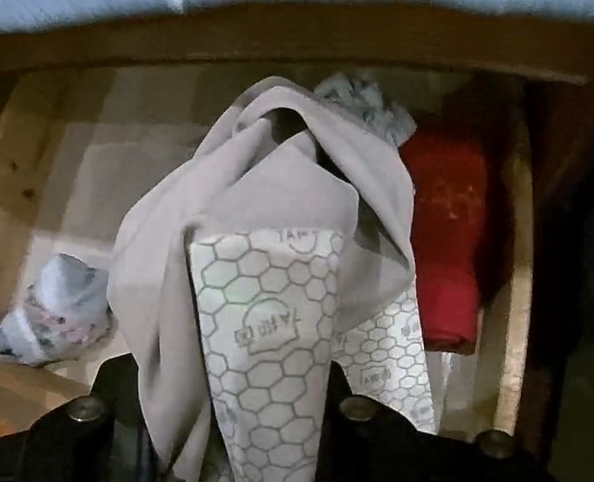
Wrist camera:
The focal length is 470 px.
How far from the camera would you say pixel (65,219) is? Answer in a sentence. I'd estimate 34.3cm.
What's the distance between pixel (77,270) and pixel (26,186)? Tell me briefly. approx 10.2cm
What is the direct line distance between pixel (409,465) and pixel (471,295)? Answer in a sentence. I'd say 18.5cm.
